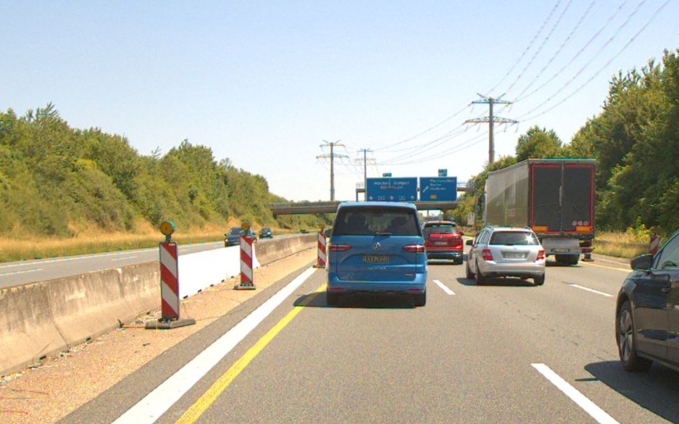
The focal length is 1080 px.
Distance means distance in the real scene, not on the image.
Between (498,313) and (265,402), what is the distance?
9.72 meters

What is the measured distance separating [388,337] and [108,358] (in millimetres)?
3900

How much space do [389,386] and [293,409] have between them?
1.56 metres

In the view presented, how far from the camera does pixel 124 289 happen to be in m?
17.1

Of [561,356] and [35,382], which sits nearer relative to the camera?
[35,382]

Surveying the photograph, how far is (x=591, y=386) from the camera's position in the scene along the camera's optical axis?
10156 millimetres

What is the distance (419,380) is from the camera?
10.4 m

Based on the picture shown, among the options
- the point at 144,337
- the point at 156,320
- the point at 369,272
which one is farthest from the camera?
the point at 369,272

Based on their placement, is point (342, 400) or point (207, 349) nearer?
point (342, 400)

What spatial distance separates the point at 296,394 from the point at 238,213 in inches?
599

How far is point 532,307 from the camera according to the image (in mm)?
19935

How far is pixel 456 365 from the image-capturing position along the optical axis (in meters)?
11.5

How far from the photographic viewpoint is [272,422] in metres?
8.28

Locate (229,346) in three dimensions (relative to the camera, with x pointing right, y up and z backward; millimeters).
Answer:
(-1345, -1572, -13341)

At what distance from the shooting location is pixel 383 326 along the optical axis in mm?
15988

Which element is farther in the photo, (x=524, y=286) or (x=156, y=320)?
(x=524, y=286)

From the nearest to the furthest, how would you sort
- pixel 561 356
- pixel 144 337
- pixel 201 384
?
1. pixel 201 384
2. pixel 561 356
3. pixel 144 337

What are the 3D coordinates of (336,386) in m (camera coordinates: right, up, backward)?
(-0.03, -1.56, -10.13)

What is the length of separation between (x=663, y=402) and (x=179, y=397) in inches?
166

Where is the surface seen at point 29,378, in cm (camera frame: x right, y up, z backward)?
(-308, -158, -1090)

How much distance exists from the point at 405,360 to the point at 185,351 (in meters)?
2.69

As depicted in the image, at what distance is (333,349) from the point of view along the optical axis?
514 inches

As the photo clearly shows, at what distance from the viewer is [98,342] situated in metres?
14.0
